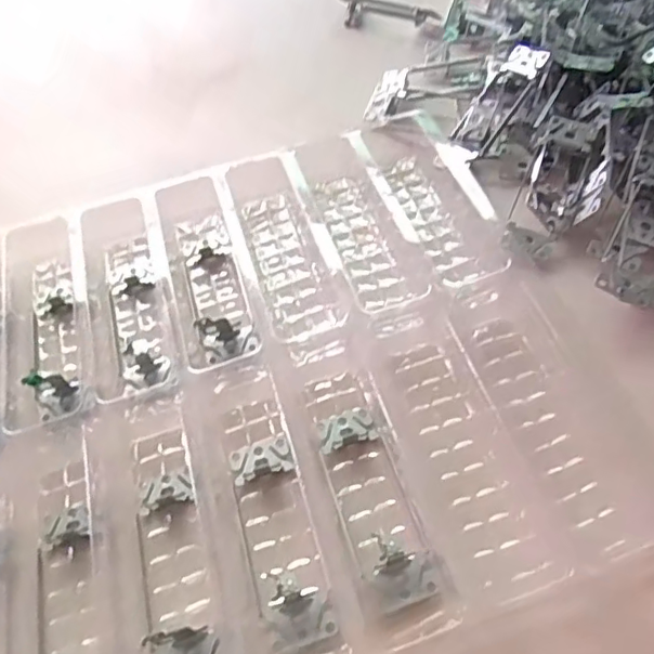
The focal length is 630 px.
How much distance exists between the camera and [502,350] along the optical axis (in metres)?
0.374

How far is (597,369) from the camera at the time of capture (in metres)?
0.361

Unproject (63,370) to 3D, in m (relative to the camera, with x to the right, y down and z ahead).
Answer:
(-0.163, 0.027, 0.397)

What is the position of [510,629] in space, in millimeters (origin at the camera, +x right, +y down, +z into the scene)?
(85, 140, 289)

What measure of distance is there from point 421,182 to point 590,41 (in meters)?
0.163

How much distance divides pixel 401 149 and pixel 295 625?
1.146ft

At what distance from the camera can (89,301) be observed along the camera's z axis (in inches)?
16.80

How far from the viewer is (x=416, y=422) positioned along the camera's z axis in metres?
0.352

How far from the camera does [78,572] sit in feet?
1.080

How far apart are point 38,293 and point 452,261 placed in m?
0.280

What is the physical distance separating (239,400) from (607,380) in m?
0.216

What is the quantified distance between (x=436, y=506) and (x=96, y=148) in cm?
42.9

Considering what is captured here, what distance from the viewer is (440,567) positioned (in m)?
0.308

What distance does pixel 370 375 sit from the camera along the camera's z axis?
0.374m

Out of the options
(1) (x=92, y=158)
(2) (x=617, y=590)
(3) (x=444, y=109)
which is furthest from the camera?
(1) (x=92, y=158)

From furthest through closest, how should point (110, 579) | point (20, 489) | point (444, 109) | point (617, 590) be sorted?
point (444, 109), point (20, 489), point (110, 579), point (617, 590)

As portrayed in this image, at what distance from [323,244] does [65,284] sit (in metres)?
0.177

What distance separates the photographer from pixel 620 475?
32.2cm

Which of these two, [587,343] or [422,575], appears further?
[587,343]

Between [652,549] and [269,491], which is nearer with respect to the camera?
[652,549]

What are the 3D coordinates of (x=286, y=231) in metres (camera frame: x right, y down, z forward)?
(-0.028, -0.067, 0.441)

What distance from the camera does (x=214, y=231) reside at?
1.462 ft
